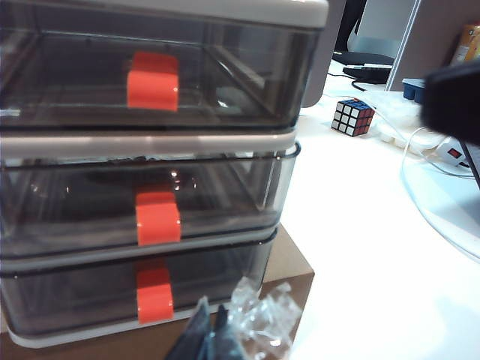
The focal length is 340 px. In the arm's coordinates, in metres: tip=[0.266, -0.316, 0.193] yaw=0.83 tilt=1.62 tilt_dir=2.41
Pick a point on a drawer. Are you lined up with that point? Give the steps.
Drawer: pixel (150, 172)
Going straight down, the gripper lands: below the image
Gap right in the image: about -0.033 m
Gap up in the image: about 0.062 m
Image right, in the arm's axes = (cos(yaw), sin(yaw)) = (cos(0.83), sin(0.83)) = (0.675, 0.738)
Image up, in the arm's axes = (-sin(yaw), cos(yaw)) = (-0.738, 0.675)
Move = gap right * image right + gap up * image up = -0.033 * (0.675, 0.738) + 0.062 * (-0.738, 0.675) = (-0.068, 0.017) m
Target = tip + move = (0.266, -0.316) + (-0.068, 0.017) = (0.198, -0.299) m
Distance to move = sqrt((-0.068)^2 + 0.017^2) = 0.070 m
Lined up (within 0.02 m)? 0.070 >= 0.02, so no
